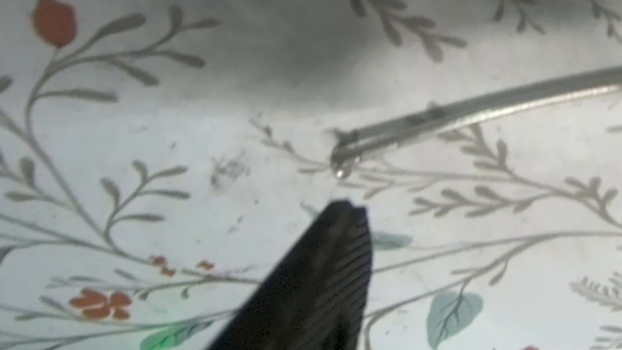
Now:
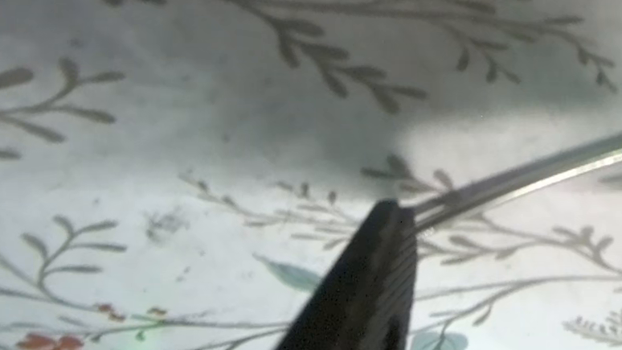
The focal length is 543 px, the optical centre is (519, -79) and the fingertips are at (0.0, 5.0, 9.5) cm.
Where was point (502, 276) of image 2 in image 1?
[518, 230]
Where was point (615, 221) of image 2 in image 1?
[620, 173]
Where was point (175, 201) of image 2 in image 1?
[242, 146]
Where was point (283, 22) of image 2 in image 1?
out of view
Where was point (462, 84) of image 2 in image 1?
[496, 34]
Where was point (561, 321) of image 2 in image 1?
[569, 281]
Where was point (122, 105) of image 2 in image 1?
[213, 50]
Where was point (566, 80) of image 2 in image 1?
[582, 32]
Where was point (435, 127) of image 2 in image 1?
[471, 75]
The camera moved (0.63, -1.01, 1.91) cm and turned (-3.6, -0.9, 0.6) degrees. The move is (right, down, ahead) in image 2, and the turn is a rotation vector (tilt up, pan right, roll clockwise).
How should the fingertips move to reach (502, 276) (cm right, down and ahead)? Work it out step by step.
Same point in image 1: (518, 230)
Lens distortion: small
With the camera's turn undone = (518, 230) rotated by (3.6, 0.9, -0.6) degrees = (529, 186)
Parallax in y = 186 - 276 = -90 px
Pixels from centre = 186 - (-79) = 265 px
Depth = (focal length * move down - pixels from centre * move ahead) / parallax = (543 * (-1.01) - 265 * 1.91) / (-90) = (-548.43 - 506.15) / (-90) = -1054.58 / (-90) = 11.7 cm
Right of the camera ~ -0.4 cm
Down from the camera ~ 7.2 cm
Offset = (right, down, depth) - fingertips = (-0.4, 7.2, 11.7) - (0.0, 5.0, 9.5) = (-0.4, 2.2, 2.2) cm
If I closed now, would that point be between the fingertips? no
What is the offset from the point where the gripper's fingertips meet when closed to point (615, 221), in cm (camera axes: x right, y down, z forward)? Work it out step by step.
Same point in image 1: (620, 173)
Lens distortion: small
With the camera's turn undone = (620, 173) rotated by (3.6, 0.9, -0.6) degrees = (628, 132)
Parallax in y = 132 - 221 = -89 px
Pixels from centre = 132 - (-79) = 211 px
Depth = (focal length * move down - pixels from centre * move ahead) / parallax = (543 * (-1.01) - 211 * 1.91) / (-89) = (-548.43 - 403.01) / (-89) = -951.44 / (-89) = 10.7 cm
Right of the camera ~ 1.9 cm
Down from the camera ~ 5.5 cm
Offset = (right, down, depth) - fingertips = (1.9, 5.5, 10.7) - (0.0, 5.0, 9.5) = (1.9, 0.5, 1.2) cm
If I closed now, would that point be between the fingertips? maybe
